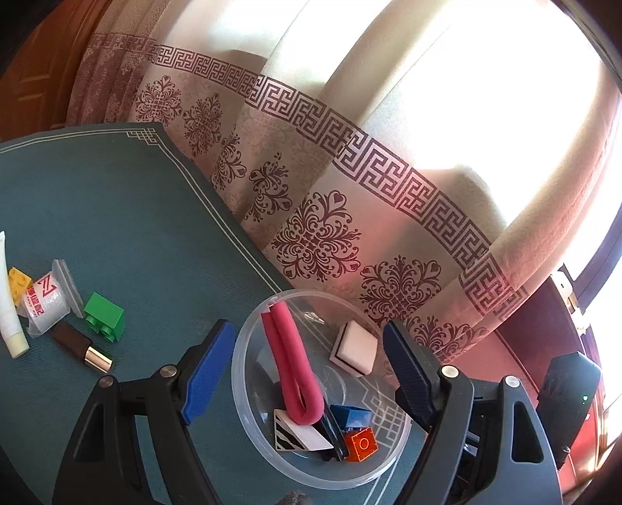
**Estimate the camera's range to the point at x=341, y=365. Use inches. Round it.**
I'd say 10 in.

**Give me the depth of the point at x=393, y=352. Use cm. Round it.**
I'd estimate 9 cm.

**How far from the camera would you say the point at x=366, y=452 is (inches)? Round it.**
It's about 7 in away.

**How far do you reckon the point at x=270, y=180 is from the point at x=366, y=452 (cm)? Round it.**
The distance is about 35 cm.

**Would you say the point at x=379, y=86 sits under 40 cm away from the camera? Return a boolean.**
True

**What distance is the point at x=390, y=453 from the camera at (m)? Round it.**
It's roughly 0.19 m from the lens.

